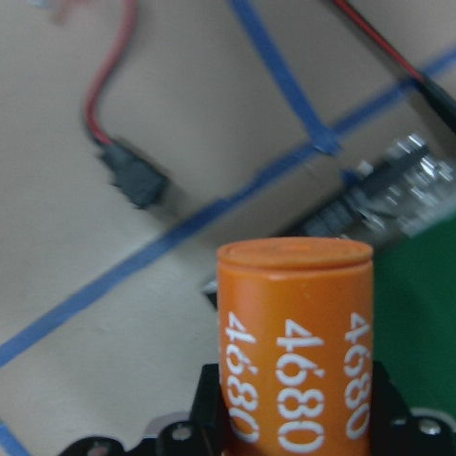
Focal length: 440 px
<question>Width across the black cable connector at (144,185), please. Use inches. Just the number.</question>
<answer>0.8</answer>
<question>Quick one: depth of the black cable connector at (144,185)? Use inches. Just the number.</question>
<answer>9.1</answer>
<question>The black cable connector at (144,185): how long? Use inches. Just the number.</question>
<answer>1.5</answer>
